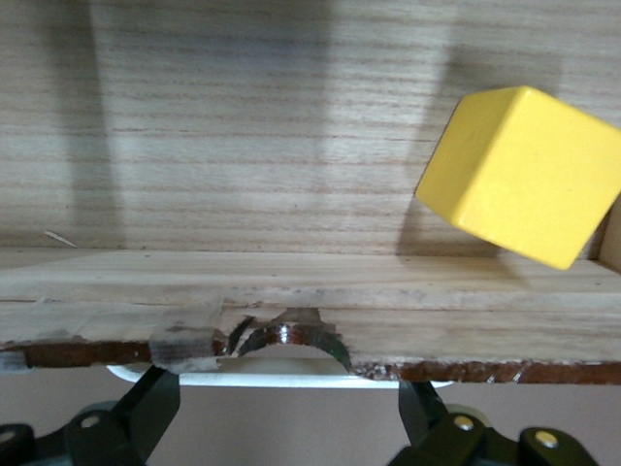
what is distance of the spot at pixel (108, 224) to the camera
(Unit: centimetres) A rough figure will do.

About 18 cm.

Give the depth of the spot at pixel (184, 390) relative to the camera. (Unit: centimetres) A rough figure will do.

About 33 cm.

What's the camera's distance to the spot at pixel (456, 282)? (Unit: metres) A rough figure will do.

About 0.16 m.

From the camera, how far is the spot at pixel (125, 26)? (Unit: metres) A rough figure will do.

About 0.15 m.

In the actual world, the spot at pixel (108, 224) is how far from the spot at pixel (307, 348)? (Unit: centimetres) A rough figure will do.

About 11 cm.

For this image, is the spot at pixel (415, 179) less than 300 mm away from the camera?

Yes.

